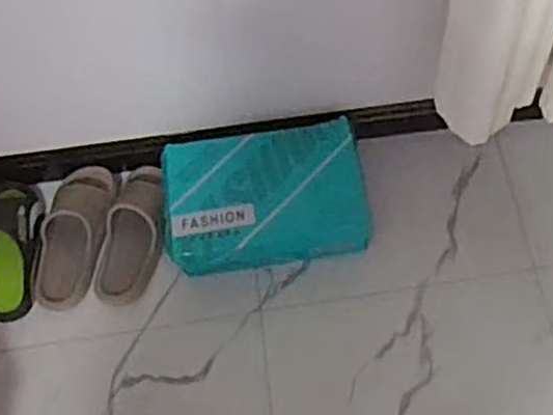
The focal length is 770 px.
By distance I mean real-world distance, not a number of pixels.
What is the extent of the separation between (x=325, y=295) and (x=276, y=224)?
0.151m

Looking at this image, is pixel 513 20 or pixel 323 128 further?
pixel 323 128

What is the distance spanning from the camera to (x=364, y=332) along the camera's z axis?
1.303 meters

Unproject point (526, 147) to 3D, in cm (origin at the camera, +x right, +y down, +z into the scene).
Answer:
(47.0, -11.2, 142.7)

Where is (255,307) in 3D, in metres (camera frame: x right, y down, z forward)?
(-0.036, 0.173, 1.326)

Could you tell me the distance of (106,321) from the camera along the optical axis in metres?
1.344

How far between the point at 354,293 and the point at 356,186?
0.615ft

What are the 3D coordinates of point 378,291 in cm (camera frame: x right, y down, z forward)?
(17.8, 14.6, 133.5)

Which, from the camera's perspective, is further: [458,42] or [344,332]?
[344,332]

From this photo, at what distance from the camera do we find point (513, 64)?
3.346ft

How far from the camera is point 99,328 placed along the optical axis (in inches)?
52.98

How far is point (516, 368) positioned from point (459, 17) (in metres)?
0.594

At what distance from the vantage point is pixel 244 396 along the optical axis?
4.147 feet

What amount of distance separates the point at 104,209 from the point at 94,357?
10.41 inches

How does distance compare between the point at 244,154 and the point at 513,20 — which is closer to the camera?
the point at 513,20

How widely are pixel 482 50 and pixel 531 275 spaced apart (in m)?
0.510

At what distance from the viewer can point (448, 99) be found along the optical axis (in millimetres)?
1138

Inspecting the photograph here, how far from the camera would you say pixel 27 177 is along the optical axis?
1.462 m

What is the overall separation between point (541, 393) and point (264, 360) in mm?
458

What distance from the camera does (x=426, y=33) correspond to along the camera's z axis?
1.324m

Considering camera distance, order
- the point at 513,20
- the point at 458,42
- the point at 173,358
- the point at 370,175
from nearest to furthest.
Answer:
the point at 513,20, the point at 458,42, the point at 173,358, the point at 370,175

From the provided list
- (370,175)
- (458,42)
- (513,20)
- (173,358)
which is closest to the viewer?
(513,20)

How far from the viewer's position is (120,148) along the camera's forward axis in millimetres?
1494
